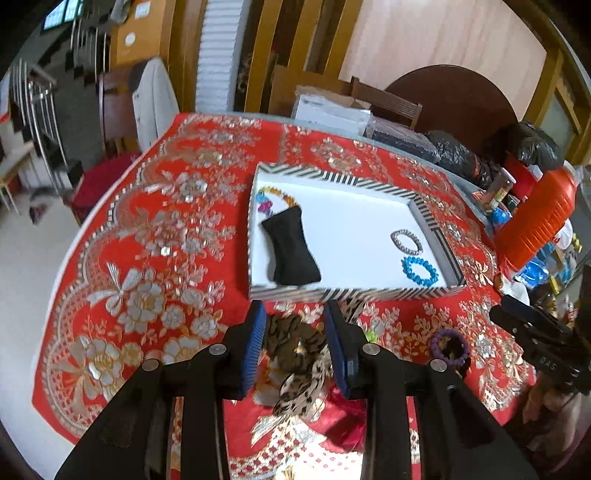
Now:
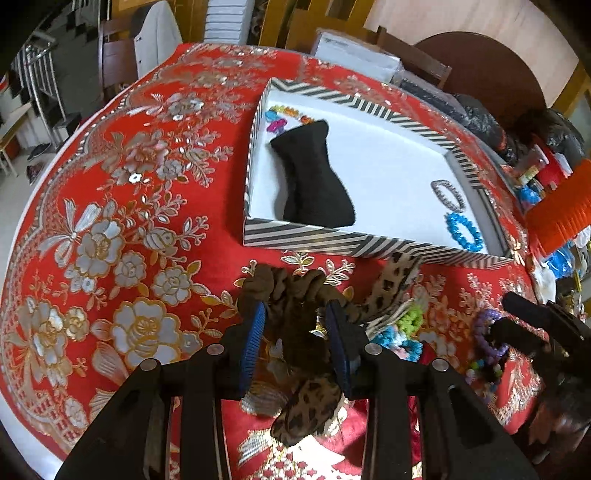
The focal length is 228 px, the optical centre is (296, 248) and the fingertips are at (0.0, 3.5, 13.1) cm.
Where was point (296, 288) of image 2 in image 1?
[283, 325]
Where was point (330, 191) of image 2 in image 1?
[303, 260]
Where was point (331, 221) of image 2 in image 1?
[305, 281]
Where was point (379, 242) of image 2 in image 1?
[335, 292]
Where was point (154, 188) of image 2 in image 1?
[182, 260]
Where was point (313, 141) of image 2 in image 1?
[290, 224]
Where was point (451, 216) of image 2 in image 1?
[407, 260]
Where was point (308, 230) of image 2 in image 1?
[290, 289]
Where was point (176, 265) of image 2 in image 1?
[206, 314]
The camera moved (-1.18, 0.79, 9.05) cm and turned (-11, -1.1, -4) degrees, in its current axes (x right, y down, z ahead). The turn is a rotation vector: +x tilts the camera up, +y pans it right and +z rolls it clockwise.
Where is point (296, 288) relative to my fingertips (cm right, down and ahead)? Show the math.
In image 1: (283, 325)
Lens distortion: small
Without the rotation = (283, 325) rotated by (11, 1.1, 4) degrees = (284, 278)
Shift in x = 284 − 296 = -12 px
Pixels from centre = 284 − 296 = -12 px
Depth = (focal length × move right − pixels from centre × move ahead) ÷ shift = (228 × (-1.18) − (-12) × 9.05) ÷ (-12) = (-269.04 − (-108.6)) ÷ (-12) = -160.44 ÷ (-12) = 13.4 cm
Right of the camera = (x − centre x) × depth ÷ focal length = (296 − 296) × 13.4 ÷ 228 = 0.0 cm
Down from the camera = (y − centre y) × depth ÷ focal length = (288 − 248) × 13.4 ÷ 228 = 2.4 cm
Offset = (right, down, depth) − fingertips = (0.0, 2.4, 13.4) − (0.0, 3.5, 13.1) = (0.0, -1.1, 0.3) cm
Between the fingers? maybe
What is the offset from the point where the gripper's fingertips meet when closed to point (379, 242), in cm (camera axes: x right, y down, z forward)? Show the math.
In image 1: (335, 292)
Lens distortion: small
Without the rotation = (335, 292) rotated by (11, 1.1, 4) degrees = (337, 251)
Shift in x = 337 − 379 = -42 px
Pixels from centre = 337 − 296 = 41 px
Depth = (focal length × move right − pixels from centre × move ahead) ÷ shift = (228 × (-1.18) − 41 × 9.05) ÷ (-42) = (-269.04 − 371.05) ÷ (-42) = -640.09 ÷ (-42) = 15.2 cm
Right of the camera ≈ 5.8 cm
Down from the camera ≈ -0.4 cm
Offset = (right, down, depth) − fingertips = (5.8, -0.4, 15.2) − (0.0, 3.5, 13.1) = (5.8, -3.9, 2.1) cm
Between the fingers? no
